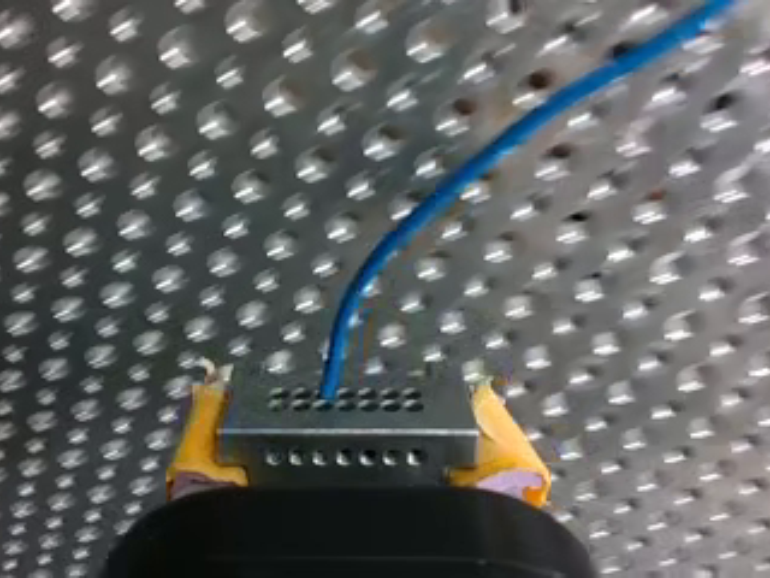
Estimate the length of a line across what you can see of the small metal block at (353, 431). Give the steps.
Real size ≈ 4.0 cm
Edges: (220, 427), (477, 435)
Size in pixels = √((477 - 220)² + (435 - 427)²) = 257 px
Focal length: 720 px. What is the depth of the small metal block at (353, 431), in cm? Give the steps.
Distance from the camera = focal length × real size / size in pixels = 720 × 4.0 / 257 = 11.2 cm
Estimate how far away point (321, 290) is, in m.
0.22
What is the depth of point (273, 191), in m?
0.20
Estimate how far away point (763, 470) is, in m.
0.23
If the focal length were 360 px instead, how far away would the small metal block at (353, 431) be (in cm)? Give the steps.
Distance from the camera = focal length × real size / size in pixels = 360 × 4.0 / 257 = 5.6 cm
